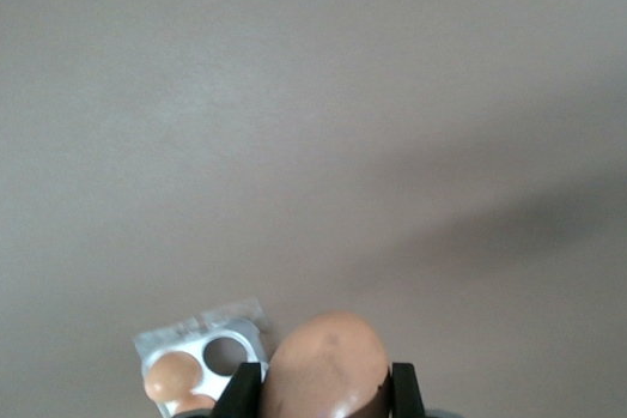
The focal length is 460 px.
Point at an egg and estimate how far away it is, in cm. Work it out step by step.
Position in the image: (176, 373)
Edges: (155, 361), (188, 393)
Size in the image = √((188 − 155)² + (393 − 361)²) = 46 px
True size ≈ 3.9 cm
Distance from the camera = focal length × true size ÷ size in the image = 460 × 3.9 ÷ 46 = 39.0 cm
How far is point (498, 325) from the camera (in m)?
0.417
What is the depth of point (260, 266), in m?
0.416
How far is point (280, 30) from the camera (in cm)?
36.8
